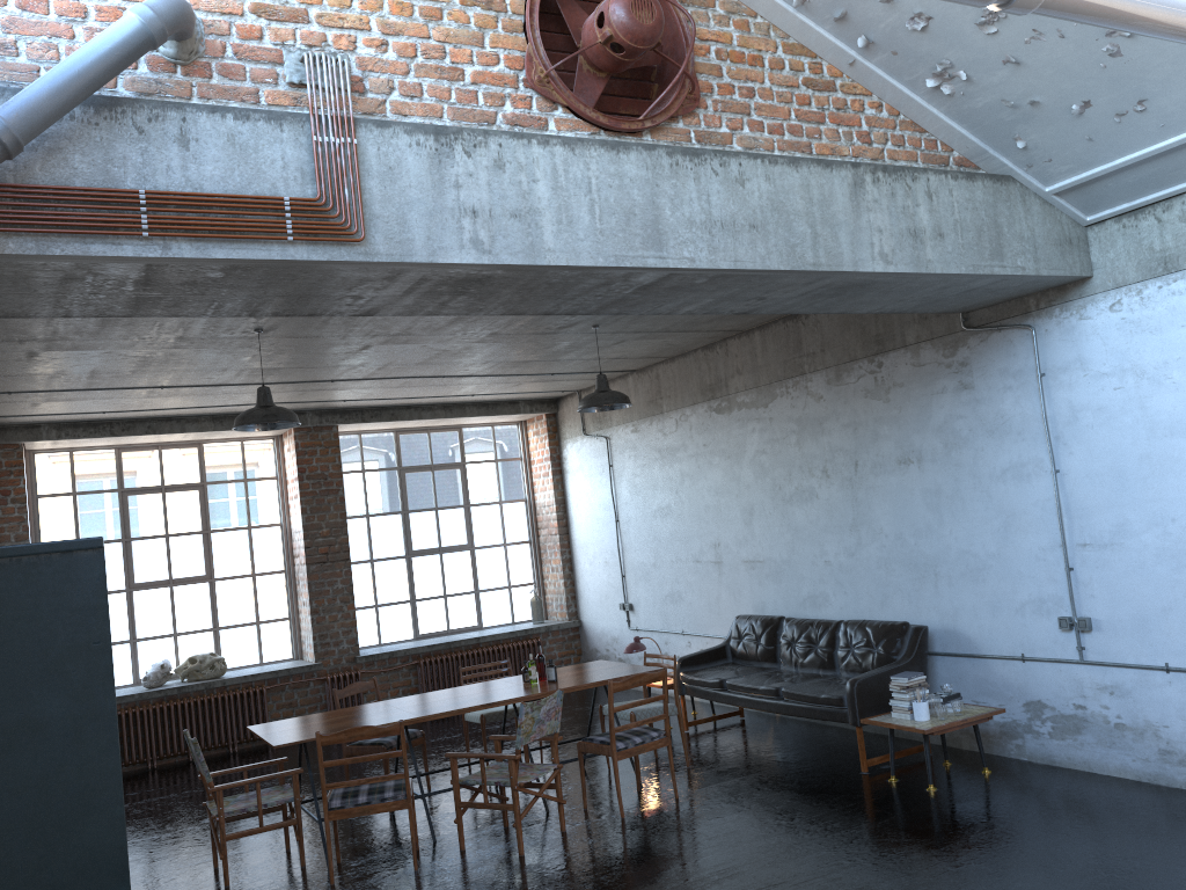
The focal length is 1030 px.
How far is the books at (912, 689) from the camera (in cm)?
767.8
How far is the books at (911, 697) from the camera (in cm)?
767.7
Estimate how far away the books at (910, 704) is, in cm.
767.3
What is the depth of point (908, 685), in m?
7.66
